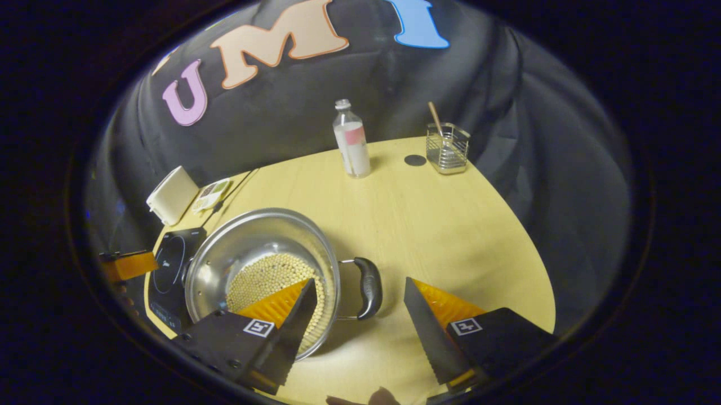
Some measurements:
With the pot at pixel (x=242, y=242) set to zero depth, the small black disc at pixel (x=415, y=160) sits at 15.2 centimeters.
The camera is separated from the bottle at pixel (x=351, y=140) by 33.7 centimeters.
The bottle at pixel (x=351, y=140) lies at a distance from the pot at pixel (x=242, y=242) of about 30.3 centimeters.
